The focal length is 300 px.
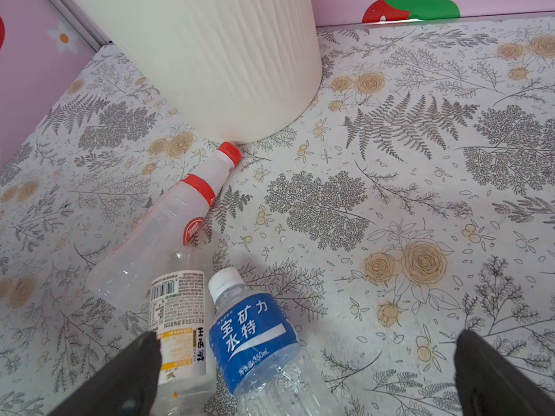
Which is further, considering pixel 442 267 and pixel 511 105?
pixel 511 105

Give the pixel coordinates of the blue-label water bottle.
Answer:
(254,344)

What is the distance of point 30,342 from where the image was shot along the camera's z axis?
399 mm

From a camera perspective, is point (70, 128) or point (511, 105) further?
point (70, 128)

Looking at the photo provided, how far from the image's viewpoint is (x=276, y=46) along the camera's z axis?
31.6 centimetres

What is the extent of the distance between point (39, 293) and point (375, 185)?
439 mm

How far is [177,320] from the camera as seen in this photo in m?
0.28

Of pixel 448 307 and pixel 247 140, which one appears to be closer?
pixel 448 307

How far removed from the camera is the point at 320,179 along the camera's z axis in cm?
35.5

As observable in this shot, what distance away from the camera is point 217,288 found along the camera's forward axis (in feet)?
0.95

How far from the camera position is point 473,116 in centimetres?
31.8

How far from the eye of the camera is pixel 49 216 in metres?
0.49

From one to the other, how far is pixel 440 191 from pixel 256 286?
0.692ft

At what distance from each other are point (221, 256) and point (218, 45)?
0.688ft

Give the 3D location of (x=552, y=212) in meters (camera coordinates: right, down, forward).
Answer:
(0.250, 0.005, 0.252)

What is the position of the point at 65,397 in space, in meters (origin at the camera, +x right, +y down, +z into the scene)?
(-0.213, 0.178, 0.352)

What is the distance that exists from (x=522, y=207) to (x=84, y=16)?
89.6cm

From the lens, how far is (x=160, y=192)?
43.6 cm
